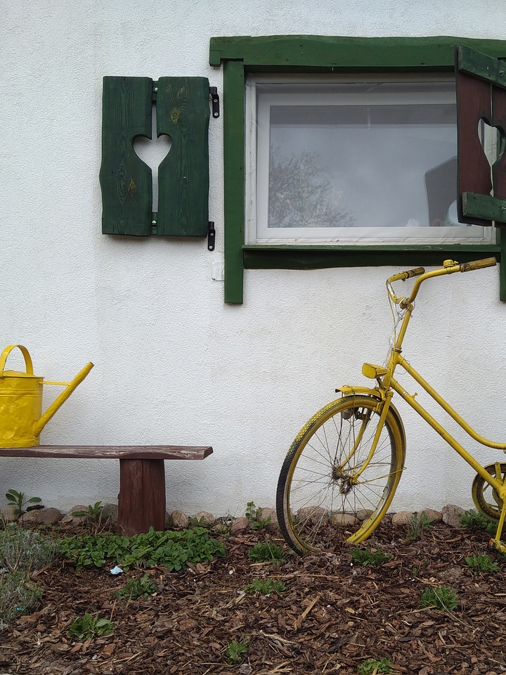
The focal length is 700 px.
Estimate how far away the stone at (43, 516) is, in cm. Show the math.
Opposite edges: (21, 516), (62, 516)
True size ≈ 23.0 cm
Size in pixels = 62 − 21 = 41 px
Distance from the camera = focal length × true size ÷ size in pixels = 700 × 23.0 ÷ 41 = 392.7 cm
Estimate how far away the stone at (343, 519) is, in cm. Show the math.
Opposite edges: (328, 520), (358, 520)
True size ≈ 16.5 cm
Size in pixels = 358 − 328 = 30 px
Distance from the camera = focal length × true size ÷ size in pixels = 700 × 16.5 ÷ 30 = 385.0 cm
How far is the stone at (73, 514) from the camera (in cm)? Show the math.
Opposite edges: (61, 520), (87, 520)
True size ≈ 15.0 cm
Size in pixels = 87 − 61 = 26 px
Distance from the camera = focal length × true size ÷ size in pixels = 700 × 15.0 ÷ 26 = 403.8 cm
